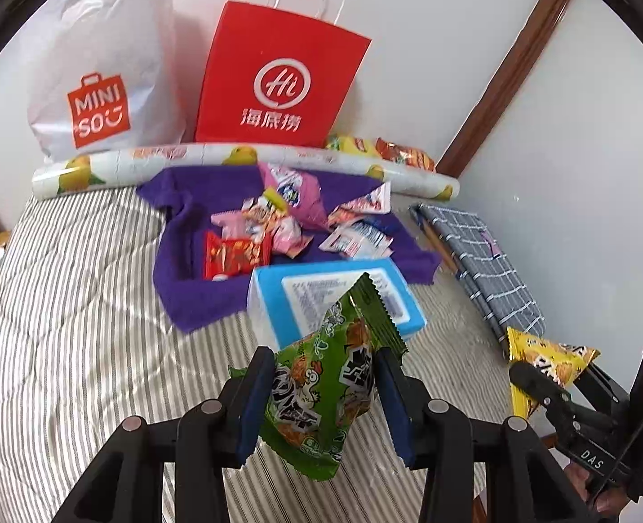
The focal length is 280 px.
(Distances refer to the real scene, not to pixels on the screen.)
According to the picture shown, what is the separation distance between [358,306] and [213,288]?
0.522 ft

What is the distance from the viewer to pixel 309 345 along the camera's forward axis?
0.113 m

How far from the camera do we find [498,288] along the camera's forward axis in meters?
0.433

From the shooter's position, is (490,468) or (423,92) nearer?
(490,468)

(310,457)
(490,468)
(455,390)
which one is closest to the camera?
(490,468)

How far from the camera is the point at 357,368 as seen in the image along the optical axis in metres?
0.106

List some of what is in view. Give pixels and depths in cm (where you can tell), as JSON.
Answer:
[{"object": "fruit-print roll", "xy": [158, 160], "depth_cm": 30.4}, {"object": "purple towel", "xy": [180, 250], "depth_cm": 25.4}, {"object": "green snack packet", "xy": [324, 390], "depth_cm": 10.5}, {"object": "blue tissue pack", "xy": [329, 295]}, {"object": "red paper bag", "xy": [279, 79], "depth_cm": 33.8}, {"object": "white Miniso bag", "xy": [99, 84]}]

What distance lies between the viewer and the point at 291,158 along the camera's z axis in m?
0.402

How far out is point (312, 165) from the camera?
423 mm

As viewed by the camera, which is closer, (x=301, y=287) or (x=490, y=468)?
(x=490, y=468)

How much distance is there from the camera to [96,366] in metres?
0.166

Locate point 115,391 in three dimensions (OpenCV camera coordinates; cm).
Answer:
(-17.1, 10.3, 16.1)

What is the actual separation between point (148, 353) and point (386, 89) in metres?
0.640

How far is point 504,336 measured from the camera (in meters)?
0.354

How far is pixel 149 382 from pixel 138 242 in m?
0.164

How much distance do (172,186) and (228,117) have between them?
0.488ft

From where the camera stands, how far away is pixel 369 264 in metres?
0.282

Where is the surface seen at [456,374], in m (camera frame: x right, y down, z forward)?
(0.171, 0.140, 0.297)
